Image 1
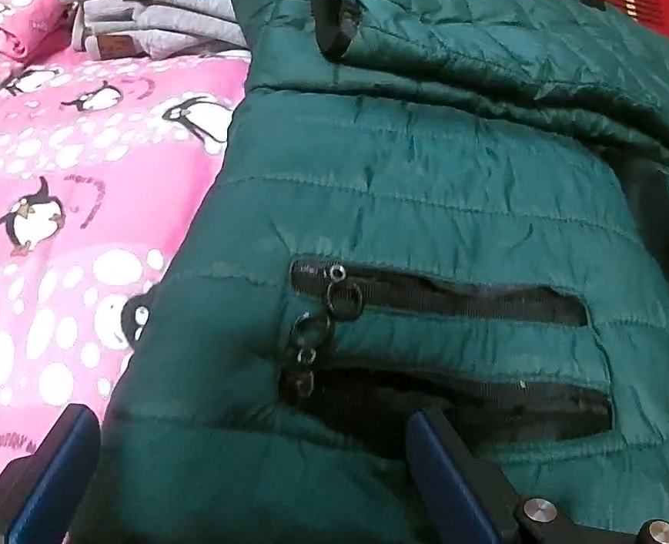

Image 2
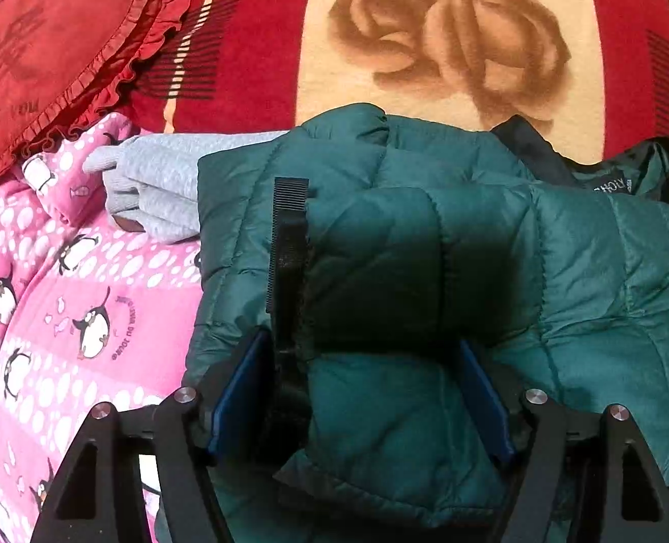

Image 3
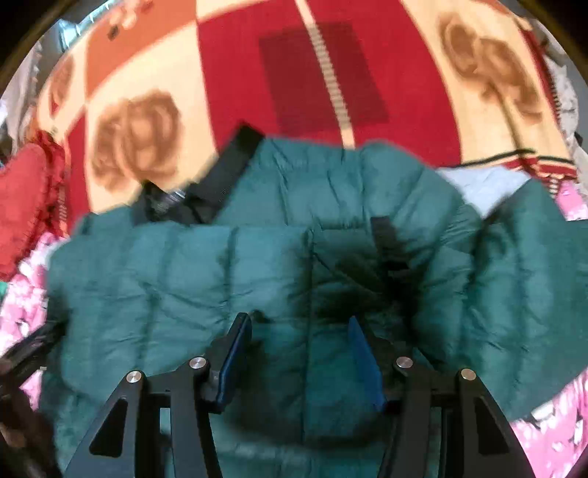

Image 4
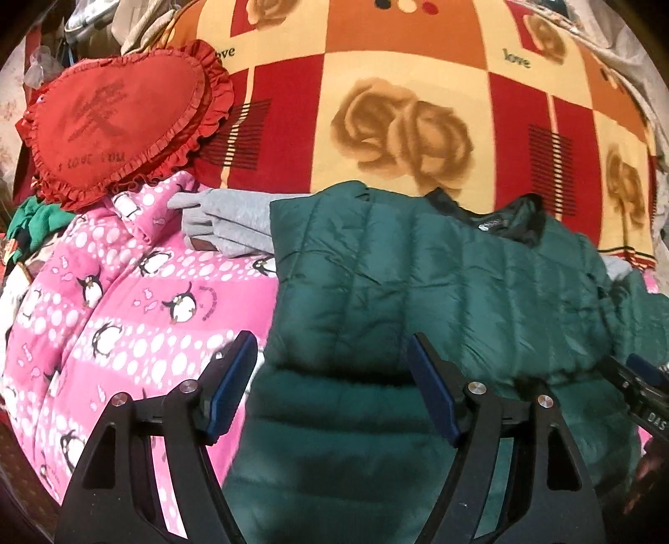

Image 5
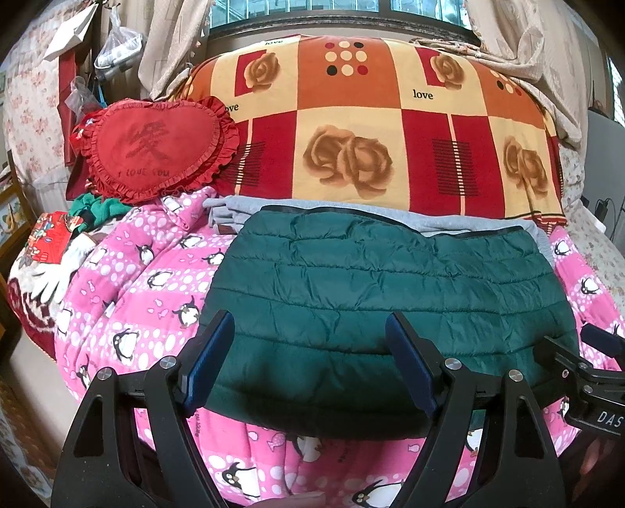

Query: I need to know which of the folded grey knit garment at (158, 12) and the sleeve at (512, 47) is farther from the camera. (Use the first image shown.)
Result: The folded grey knit garment
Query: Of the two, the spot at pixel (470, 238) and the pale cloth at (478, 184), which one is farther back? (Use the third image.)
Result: The pale cloth at (478, 184)
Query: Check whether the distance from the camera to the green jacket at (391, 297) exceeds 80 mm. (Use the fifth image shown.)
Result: Yes
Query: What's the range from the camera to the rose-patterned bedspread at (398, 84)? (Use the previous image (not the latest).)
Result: 289 mm
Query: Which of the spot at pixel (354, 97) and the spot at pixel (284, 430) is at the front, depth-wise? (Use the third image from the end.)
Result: The spot at pixel (284, 430)
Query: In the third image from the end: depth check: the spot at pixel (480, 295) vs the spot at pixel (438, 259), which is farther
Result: The spot at pixel (438, 259)
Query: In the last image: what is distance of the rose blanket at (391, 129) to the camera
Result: 492 mm
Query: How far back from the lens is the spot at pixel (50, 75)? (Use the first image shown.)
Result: 351 mm
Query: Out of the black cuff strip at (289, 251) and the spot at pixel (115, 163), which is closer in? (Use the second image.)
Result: The black cuff strip at (289, 251)
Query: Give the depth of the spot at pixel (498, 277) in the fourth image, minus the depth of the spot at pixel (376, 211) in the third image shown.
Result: 63 mm
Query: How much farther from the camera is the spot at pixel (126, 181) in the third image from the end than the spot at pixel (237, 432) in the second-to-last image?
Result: 84 mm
